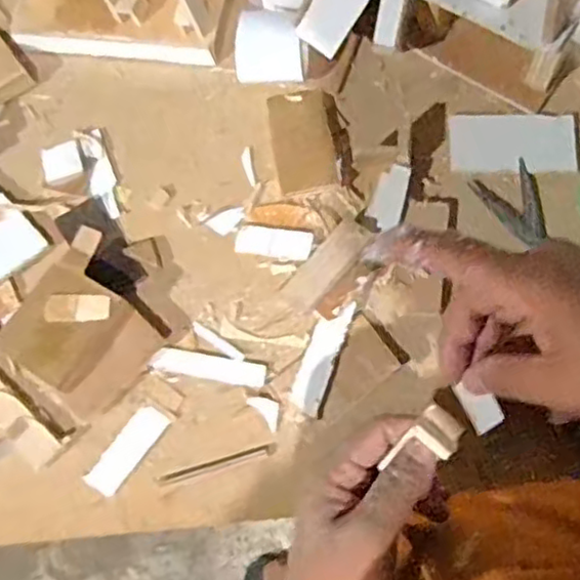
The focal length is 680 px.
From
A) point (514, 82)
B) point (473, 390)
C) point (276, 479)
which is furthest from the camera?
point (514, 82)

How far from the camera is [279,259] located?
52.4 cm

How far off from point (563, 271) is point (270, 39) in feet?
1.13

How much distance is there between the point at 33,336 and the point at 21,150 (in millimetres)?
175

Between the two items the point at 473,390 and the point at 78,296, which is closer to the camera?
the point at 473,390

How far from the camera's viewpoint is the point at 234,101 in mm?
569

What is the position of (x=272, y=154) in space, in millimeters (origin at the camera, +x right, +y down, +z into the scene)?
(-13, -109, 548)

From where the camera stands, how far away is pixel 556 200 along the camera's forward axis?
1.667 ft

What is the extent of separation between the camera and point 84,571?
4.328 ft

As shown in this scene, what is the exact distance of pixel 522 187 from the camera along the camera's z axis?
508mm

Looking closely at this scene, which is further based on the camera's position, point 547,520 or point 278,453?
point 278,453

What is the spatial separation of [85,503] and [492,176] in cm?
37.5

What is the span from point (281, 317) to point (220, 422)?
3.38 inches

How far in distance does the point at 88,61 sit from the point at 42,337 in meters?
0.25

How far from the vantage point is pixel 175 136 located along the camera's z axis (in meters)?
0.57

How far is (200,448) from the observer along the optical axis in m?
0.50

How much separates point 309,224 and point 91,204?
0.572 feet

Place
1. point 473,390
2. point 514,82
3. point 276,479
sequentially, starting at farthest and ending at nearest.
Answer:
point 514,82, point 276,479, point 473,390

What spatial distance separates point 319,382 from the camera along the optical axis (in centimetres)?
48.8

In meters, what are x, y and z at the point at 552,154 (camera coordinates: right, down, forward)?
(0.209, -0.108, 0.513)

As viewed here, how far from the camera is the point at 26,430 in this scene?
1.679ft

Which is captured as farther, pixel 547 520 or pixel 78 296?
pixel 78 296

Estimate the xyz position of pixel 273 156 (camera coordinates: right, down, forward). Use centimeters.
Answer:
(-1.2, -10.7, 54.7)
